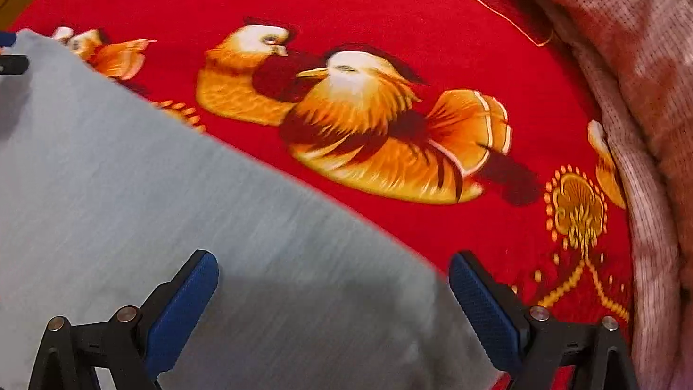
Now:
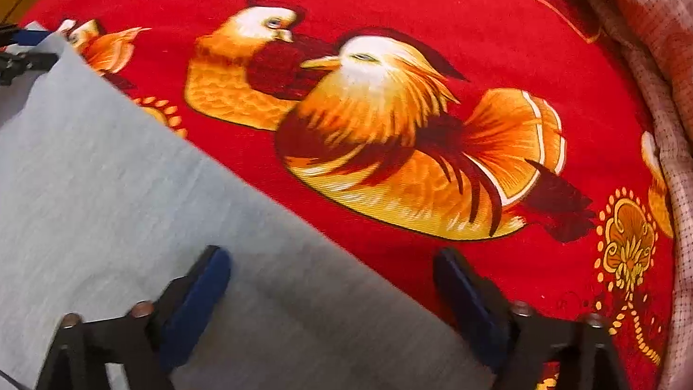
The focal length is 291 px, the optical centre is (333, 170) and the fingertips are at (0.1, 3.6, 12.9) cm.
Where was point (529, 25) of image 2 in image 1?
[483, 35]
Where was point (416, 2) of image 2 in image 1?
[387, 20]
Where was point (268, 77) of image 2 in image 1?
[270, 84]
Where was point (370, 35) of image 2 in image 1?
[350, 50]
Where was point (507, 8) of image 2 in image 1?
[464, 21]
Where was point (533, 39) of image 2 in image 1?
[485, 47]
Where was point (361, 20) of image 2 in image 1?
[342, 36]
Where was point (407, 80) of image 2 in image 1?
[380, 86]
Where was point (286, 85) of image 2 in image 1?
[286, 90]
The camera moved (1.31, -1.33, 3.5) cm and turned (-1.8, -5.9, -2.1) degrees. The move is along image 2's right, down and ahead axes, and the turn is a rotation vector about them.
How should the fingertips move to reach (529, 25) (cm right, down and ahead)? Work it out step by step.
Same point in image 1: (483, 35)
Lens distortion: too large to triangulate
Depth by eye: about 16.4 cm
Right of the camera: about 14.9 cm
Down from the camera: about -11.0 cm
Offset = (right, down, depth) - fingertips = (14.9, -11.0, 16.4) - (0.1, 3.6, 12.9) = (14.8, -14.6, 3.5) cm
Between the fingers? no
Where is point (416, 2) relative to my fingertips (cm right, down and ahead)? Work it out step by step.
Same point in image 1: (387, 20)
Lens distortion: too large to triangulate
Depth by eye: about 16.5 cm
Right of the camera: about 5.5 cm
Down from the camera: about -11.2 cm
Offset = (right, down, depth) - fingertips = (5.5, -11.2, 16.5) - (0.1, 3.6, 12.9) = (5.4, -14.8, 3.6) cm
Between the fingers? no
